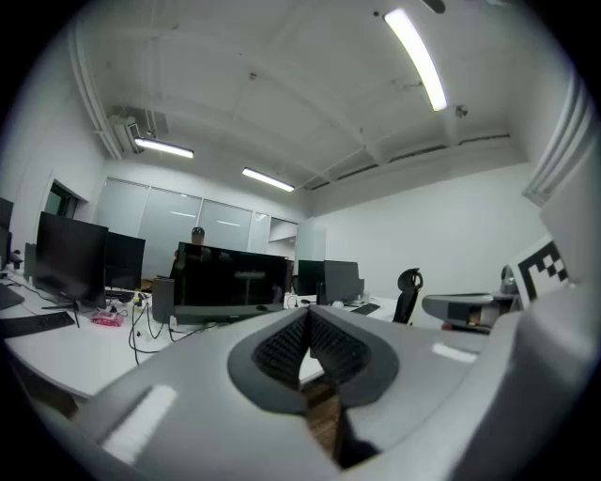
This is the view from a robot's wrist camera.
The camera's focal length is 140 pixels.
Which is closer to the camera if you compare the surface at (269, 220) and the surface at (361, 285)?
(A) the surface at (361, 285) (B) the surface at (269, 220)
(A)
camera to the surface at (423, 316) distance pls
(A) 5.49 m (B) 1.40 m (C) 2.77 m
(B)
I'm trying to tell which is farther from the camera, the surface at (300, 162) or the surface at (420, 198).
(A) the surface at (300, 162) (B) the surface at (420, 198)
(A)
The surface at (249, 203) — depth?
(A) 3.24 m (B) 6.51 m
(A)
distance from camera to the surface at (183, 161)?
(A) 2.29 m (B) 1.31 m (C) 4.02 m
(A)
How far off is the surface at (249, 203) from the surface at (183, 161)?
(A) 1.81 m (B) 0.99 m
(A)
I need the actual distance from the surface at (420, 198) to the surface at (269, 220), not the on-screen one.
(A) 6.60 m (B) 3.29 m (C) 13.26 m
(B)
